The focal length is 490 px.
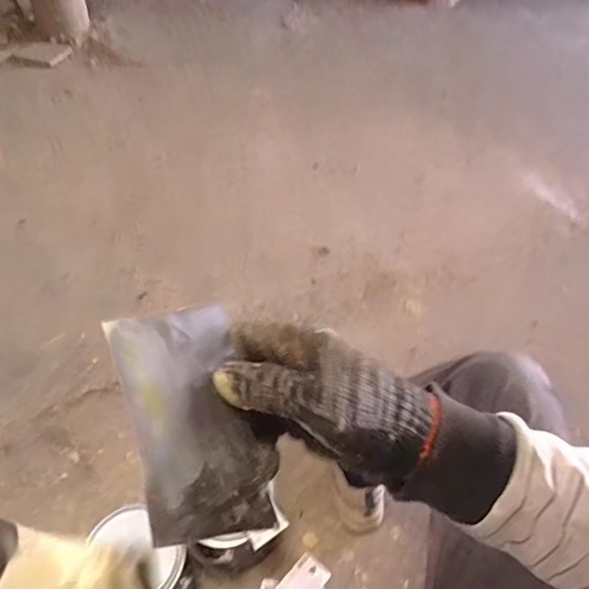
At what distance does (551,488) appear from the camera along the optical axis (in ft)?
0.953

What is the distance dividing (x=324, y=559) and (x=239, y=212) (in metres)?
0.987

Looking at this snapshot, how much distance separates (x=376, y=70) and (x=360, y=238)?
729mm

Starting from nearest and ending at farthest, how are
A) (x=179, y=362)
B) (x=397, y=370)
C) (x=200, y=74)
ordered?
(x=179, y=362) < (x=397, y=370) < (x=200, y=74)

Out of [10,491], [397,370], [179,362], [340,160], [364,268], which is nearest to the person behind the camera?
[179,362]

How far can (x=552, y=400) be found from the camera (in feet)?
1.761

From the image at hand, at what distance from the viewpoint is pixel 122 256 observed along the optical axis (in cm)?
129.6

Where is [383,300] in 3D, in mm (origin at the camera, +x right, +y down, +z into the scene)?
(228, 16, 1257)

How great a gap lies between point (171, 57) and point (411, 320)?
1.371m

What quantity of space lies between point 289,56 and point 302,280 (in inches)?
43.37

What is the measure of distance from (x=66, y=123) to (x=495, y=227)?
1.419m

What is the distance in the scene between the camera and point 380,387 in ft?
0.909

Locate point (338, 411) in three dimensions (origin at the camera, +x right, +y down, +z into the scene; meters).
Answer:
(0.023, 0.060, 0.254)

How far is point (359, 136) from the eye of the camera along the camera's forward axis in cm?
164.4

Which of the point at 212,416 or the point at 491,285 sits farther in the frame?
the point at 491,285

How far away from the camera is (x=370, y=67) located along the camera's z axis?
5.891 ft

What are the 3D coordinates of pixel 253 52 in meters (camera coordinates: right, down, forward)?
(-0.160, -0.940, 1.909)

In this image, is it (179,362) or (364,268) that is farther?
(364,268)

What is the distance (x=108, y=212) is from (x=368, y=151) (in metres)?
0.839

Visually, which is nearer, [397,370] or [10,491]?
[10,491]

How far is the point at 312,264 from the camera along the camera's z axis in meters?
1.307

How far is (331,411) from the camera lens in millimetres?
254

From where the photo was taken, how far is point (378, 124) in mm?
1654
